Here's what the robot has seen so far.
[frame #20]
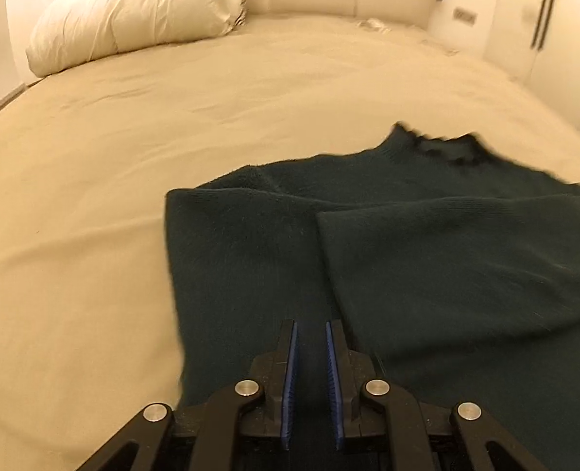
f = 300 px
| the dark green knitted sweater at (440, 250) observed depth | 168 millimetres |
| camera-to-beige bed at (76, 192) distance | 251 millimetres |
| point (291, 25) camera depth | 988 millimetres |
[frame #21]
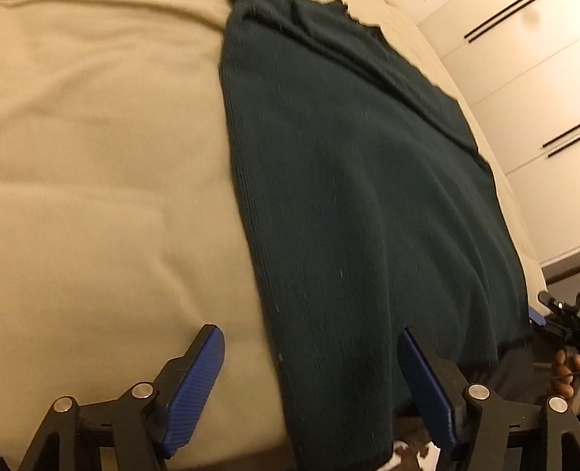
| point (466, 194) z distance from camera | 310 millimetres |
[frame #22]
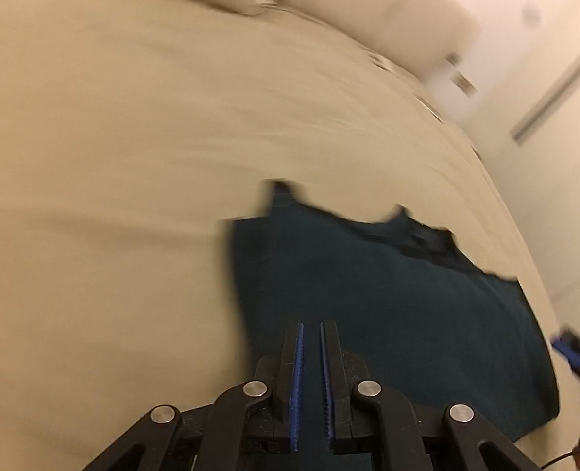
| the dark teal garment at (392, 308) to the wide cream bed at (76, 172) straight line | 309 millimetres |
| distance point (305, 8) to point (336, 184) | 1368 millimetres |
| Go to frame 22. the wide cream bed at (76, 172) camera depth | 208 millimetres |
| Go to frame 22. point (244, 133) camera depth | 349 millimetres |
